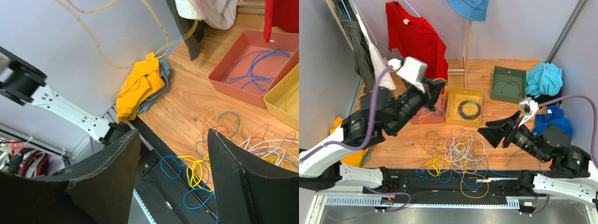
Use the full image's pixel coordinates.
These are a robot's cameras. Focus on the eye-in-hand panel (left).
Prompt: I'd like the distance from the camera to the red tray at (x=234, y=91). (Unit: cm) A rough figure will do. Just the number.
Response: 54

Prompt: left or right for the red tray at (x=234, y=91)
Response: right

